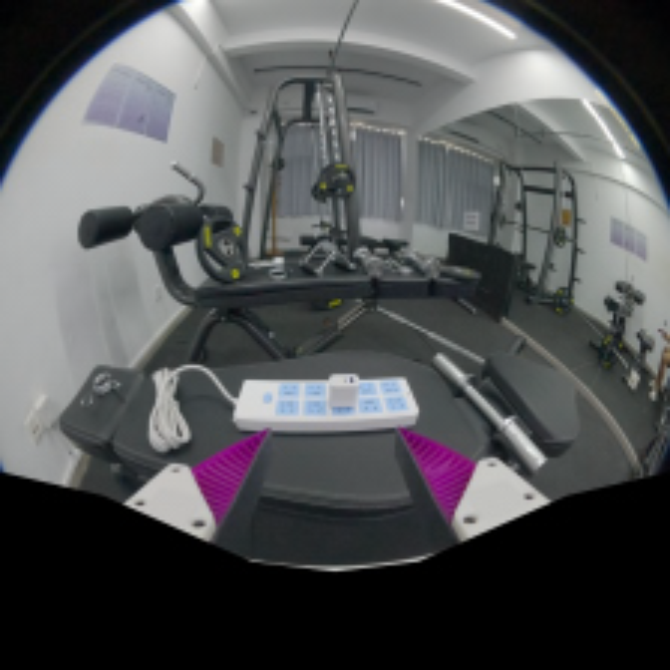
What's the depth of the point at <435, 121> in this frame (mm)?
2622 millimetres
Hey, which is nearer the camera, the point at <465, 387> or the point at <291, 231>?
The point at <465, 387>
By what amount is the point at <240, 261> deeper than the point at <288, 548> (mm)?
322 millimetres
